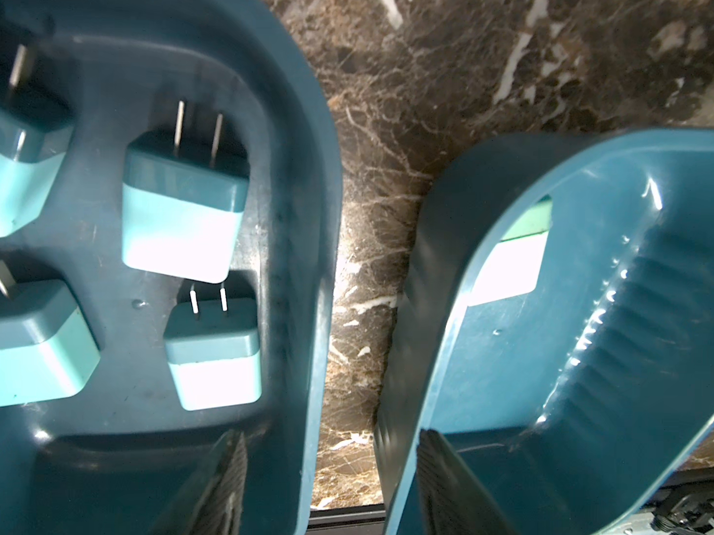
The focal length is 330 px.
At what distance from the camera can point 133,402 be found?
0.180 m

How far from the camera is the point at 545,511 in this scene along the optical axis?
9.38 inches

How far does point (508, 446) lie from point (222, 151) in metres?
0.278

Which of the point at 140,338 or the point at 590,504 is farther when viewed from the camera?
the point at 590,504

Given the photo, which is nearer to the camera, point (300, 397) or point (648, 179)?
point (300, 397)

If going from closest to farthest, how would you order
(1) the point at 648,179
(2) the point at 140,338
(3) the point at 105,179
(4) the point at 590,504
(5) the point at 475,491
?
1. (5) the point at 475,491
2. (3) the point at 105,179
3. (2) the point at 140,338
4. (1) the point at 648,179
5. (4) the point at 590,504

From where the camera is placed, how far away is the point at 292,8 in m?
0.115

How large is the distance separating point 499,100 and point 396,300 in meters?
0.103

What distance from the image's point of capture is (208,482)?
7.1 cm

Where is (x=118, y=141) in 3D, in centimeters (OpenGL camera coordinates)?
(-9.3, 4.6, -11.9)

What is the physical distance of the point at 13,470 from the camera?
0.158 meters

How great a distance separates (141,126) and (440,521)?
152 mm

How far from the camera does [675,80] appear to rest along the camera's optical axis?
16.4 cm

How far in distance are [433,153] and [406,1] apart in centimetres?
5.6

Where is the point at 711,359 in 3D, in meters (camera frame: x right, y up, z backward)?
(0.176, -0.043, -0.183)

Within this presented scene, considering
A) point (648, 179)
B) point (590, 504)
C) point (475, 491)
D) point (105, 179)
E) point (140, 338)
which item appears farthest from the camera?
point (590, 504)

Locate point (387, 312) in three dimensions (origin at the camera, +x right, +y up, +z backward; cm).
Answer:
(1.7, -2.4, -19.1)

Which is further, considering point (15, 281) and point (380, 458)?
point (380, 458)

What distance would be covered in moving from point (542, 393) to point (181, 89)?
0.929ft

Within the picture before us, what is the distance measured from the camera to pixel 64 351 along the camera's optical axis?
0.432 feet

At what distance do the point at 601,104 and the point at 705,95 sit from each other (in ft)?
0.183

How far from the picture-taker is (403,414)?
16.5cm

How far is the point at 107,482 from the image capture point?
0.596 feet
